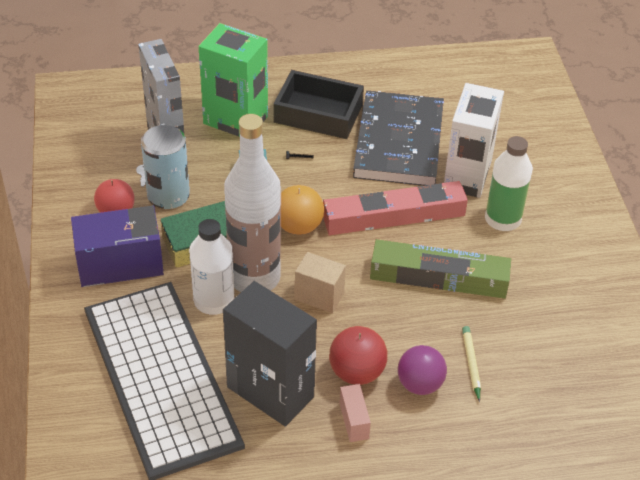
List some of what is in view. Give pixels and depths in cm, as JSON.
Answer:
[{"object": "keyboard", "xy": [163, 381], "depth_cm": 162.2}, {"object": "bottle", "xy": [211, 268], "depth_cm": 165.1}]

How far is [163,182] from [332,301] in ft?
1.06

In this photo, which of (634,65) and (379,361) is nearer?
(379,361)

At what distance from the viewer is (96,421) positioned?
159.6 cm

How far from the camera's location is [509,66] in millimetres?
2120

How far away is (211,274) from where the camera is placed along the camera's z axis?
1.66 meters

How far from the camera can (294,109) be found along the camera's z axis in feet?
6.46

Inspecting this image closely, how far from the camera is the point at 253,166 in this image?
1.59 meters

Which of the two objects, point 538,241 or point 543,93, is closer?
point 538,241

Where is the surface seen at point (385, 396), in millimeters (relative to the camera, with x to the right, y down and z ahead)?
(89, 212, 1634)

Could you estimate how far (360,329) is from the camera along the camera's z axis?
1622 millimetres

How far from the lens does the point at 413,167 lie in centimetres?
190.9

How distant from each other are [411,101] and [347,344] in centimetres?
56.7

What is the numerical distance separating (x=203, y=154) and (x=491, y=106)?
0.47 metres

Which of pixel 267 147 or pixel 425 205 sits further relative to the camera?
pixel 267 147

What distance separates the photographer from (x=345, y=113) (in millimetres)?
2021

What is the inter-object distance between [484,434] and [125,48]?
6.014 feet

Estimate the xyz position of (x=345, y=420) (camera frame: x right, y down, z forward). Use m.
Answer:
(0.034, 0.239, 1.594)
